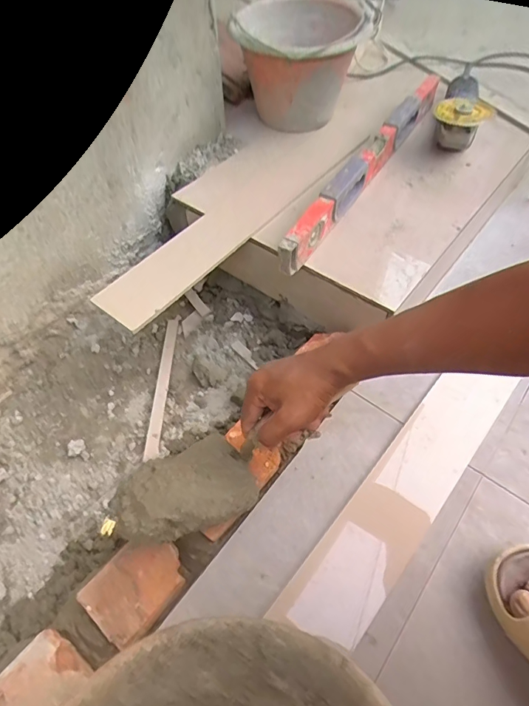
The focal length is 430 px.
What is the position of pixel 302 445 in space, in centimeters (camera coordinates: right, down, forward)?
(5.1, 12.3, 57.9)

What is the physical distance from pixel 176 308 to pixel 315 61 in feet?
1.53

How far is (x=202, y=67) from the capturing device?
28.12 inches

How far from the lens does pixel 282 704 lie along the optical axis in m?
0.34

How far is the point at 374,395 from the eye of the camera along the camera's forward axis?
0.61 m

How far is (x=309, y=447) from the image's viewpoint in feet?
1.88

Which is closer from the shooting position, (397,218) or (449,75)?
(397,218)

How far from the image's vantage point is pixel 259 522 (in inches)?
20.28

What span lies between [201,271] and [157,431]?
0.815ft

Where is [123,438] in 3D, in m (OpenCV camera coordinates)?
(-0.215, 0.130, 0.661)

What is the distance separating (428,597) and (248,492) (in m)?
0.23

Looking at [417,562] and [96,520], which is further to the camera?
[96,520]

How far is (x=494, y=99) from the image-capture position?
83.2 centimetres

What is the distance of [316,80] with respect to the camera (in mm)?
719

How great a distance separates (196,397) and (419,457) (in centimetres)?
37.0

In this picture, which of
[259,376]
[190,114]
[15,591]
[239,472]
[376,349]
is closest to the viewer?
[376,349]

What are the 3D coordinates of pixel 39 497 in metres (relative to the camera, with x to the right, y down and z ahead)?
(-0.311, 0.200, 0.599)

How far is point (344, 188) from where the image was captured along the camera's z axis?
25.56 inches

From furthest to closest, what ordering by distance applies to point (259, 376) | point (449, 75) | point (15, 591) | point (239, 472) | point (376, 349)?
point (449, 75)
point (15, 591)
point (239, 472)
point (259, 376)
point (376, 349)

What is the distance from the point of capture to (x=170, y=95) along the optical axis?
2.283 ft

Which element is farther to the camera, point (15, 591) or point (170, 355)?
point (170, 355)

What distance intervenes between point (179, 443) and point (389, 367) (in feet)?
1.21

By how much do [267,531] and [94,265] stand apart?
1.718 feet
